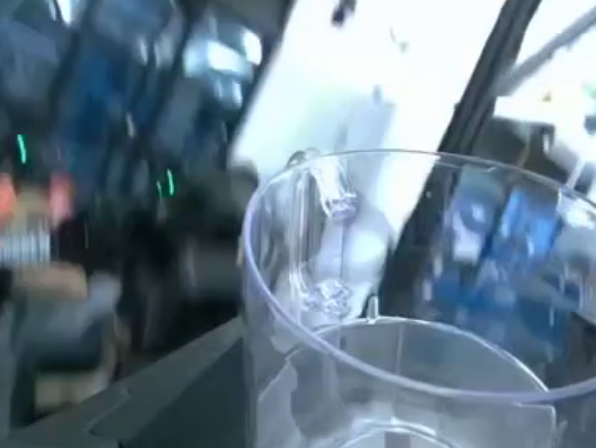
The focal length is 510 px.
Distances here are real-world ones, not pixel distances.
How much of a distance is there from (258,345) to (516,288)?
0.07 meters

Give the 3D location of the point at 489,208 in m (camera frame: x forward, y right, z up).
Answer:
(0.115, 0.045, 0.004)

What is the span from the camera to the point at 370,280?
128 millimetres

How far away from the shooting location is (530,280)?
0.363 feet

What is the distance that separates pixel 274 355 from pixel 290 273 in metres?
0.04

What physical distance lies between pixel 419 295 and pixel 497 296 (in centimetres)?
2.0

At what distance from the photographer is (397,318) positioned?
130 millimetres

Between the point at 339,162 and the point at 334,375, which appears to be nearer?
the point at 334,375

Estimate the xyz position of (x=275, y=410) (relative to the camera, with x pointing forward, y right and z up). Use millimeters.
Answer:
(80, -3, -29)

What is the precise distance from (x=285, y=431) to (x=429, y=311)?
0.06 m

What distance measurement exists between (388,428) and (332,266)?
58 mm

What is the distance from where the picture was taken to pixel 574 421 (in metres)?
0.06

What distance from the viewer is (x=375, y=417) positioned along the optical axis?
69 millimetres

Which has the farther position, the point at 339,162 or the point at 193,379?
the point at 339,162

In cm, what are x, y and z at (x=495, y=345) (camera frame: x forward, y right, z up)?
(11.9, 4.8, -3.0)

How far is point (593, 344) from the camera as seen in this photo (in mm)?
88

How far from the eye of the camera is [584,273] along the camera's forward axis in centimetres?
9.9

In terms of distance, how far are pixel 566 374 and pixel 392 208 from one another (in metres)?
0.05

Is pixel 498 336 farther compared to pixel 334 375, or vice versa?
pixel 498 336

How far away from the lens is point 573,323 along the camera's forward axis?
9.9 centimetres

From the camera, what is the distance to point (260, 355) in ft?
0.26
